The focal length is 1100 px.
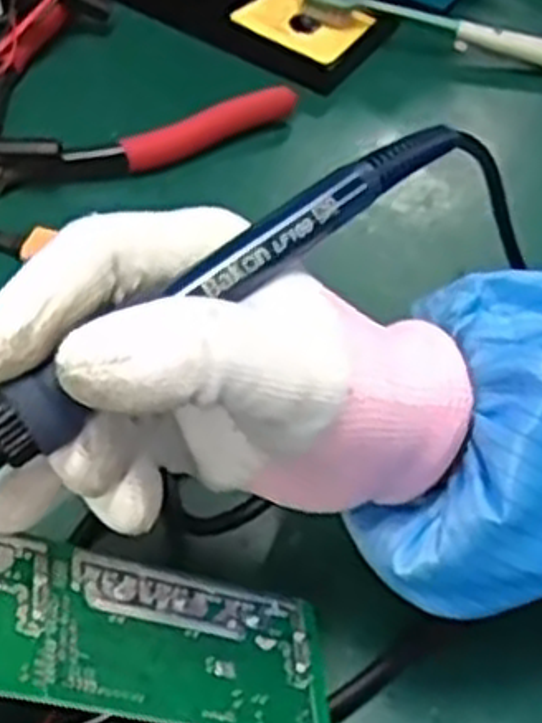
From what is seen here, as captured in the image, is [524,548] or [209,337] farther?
[524,548]

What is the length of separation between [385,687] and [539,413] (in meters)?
0.12

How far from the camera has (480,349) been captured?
0.984 feet

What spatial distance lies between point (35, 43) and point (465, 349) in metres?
0.30

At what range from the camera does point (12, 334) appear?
0.810 feet

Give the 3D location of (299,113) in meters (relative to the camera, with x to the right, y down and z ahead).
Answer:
(0.014, -0.119, 0.519)

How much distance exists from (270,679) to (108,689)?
52mm

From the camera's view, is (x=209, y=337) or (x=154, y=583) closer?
(x=209, y=337)

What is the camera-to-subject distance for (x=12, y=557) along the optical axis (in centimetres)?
29.2

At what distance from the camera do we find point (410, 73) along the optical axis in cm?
54.5

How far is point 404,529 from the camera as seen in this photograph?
1.046ft

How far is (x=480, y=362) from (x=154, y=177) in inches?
8.87

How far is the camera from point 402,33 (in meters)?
0.56

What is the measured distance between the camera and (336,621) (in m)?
0.36

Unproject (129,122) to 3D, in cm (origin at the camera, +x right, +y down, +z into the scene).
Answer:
(-6.6, -11.2, 50.8)

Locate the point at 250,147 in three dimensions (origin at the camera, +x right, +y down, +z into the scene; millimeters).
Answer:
(-10, -98, 499)

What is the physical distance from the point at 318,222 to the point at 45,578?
0.12 metres

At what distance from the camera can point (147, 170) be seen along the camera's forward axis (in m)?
0.48

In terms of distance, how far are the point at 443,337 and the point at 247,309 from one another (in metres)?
0.07

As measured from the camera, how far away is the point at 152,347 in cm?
24.4
